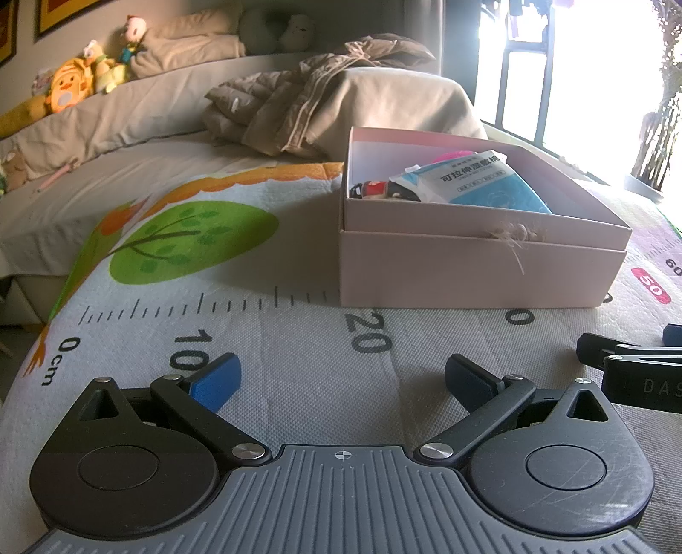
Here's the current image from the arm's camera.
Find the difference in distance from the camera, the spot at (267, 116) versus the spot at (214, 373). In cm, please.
50.6 cm
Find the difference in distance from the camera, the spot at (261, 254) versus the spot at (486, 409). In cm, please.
16.1 cm
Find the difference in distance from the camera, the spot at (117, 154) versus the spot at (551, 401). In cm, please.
78.8 cm
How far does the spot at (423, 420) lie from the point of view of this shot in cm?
13.2 cm
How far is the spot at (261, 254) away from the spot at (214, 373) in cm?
13.8 cm
